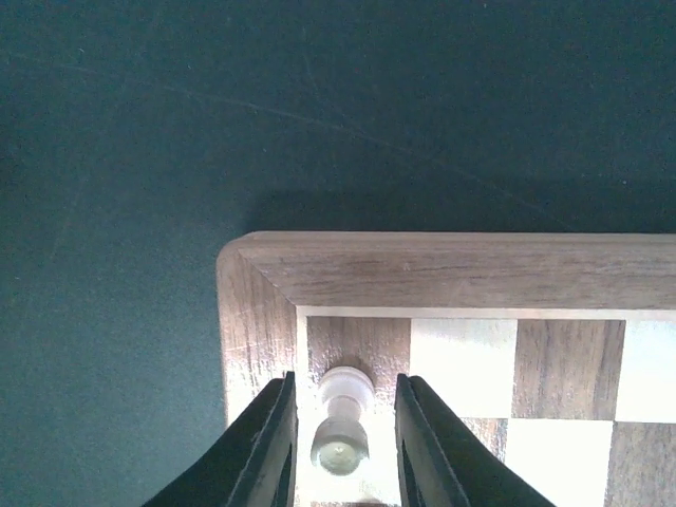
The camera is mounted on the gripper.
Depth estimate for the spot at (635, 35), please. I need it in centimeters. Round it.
Somewhere near 13 cm.
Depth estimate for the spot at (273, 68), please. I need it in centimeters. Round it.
Somewhere near 13 cm.
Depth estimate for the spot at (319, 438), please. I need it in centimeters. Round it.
Somewhere near 9 cm.
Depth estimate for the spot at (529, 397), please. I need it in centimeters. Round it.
Somewhere near 12 cm.
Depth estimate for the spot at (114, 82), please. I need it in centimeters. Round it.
Somewhere near 14 cm.
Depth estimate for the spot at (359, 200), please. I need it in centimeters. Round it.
Somewhere near 14 cm.
